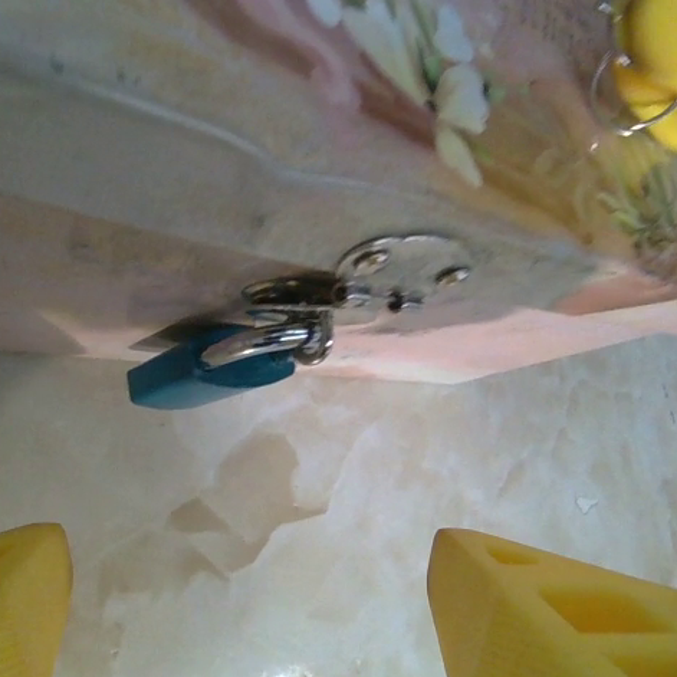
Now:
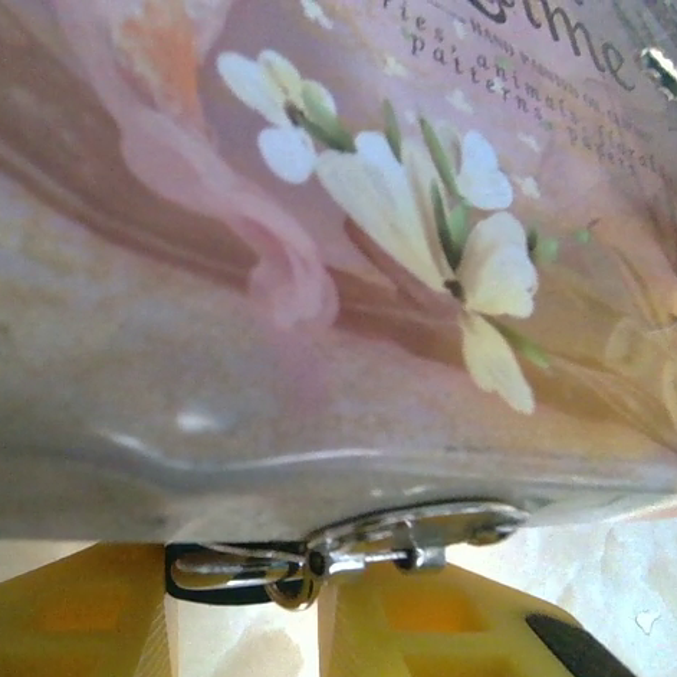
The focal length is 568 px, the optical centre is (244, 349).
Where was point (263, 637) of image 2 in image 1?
[267, 438]
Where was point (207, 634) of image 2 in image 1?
[224, 425]
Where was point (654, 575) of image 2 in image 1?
[597, 472]
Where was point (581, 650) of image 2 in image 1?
on the gripper
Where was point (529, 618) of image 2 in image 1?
on the gripper
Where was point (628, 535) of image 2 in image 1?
[579, 436]
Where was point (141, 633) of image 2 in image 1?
on the gripper
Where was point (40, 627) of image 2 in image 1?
on the gripper
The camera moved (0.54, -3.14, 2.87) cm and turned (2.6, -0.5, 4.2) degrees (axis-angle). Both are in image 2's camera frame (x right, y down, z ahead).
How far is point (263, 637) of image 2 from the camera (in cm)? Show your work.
In image 1: (267, 438)
Lens distortion: small
Without the rotation = (267, 438) rotated by (-2.6, 0.5, -4.2) degrees = (280, 463)
Parallax in y = 463 - 637 = -174 px
Pixels from centre = 463 - 349 = 114 px
Depth = (focal length * move down - pixels from centre * move ahead) / parallax = (568 * (-3.14) - 114 * 2.87) / (-174) = (-1783.52 - 327.18) / (-174) = -2110.7 / (-174) = 12.1 cm
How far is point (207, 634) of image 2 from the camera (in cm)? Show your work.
In image 1: (224, 425)
Lens distortion: small
Without the rotation = (224, 425) rotated by (-2.6, 0.5, -4.2) degrees = (235, 452)
Parallax in y = 452 - 634 = -182 px
Pixels from centre = 452 - 349 = 103 px
Depth = (focal length * move down - pixels from centre * move ahead) / parallax = (568 * (-3.14) - 103 * 2.87) / (-182) = (-1783.52 - 295.61) / (-182) = -2079.13 / (-182) = 11.4 cm
